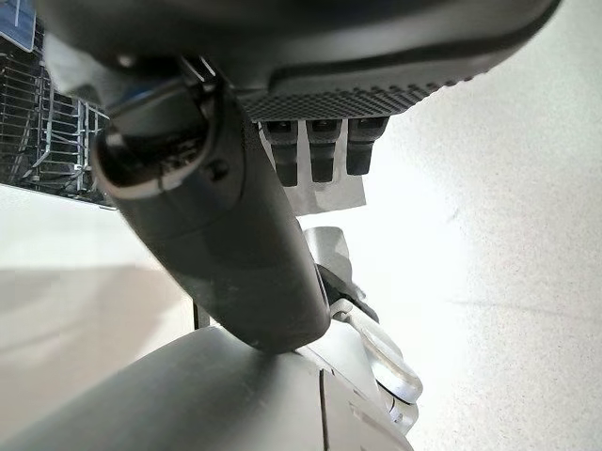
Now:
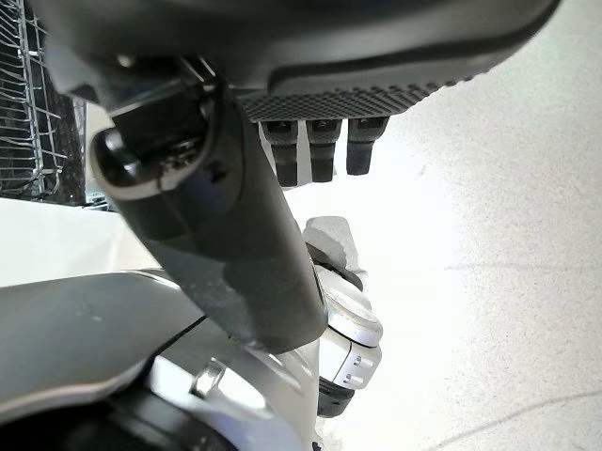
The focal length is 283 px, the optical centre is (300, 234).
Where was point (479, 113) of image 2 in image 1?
[519, 164]
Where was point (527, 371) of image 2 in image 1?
[540, 435]
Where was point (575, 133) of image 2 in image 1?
out of view
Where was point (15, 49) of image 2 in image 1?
hidden
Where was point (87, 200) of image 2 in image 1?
hidden
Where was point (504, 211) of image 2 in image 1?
[535, 267]
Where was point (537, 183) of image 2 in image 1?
[572, 243]
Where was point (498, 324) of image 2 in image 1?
[516, 383]
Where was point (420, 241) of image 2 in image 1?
[445, 285]
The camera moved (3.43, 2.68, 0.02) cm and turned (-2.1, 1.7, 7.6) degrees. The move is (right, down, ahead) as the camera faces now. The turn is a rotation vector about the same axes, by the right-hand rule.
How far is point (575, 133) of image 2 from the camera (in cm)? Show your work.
Match in image 1: out of view, so can't triangulate
Estimated depth ≈ 52.1 cm
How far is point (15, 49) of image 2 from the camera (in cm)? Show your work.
Match in image 1: hidden, so can't triangulate
Estimated depth ≈ 49.8 cm
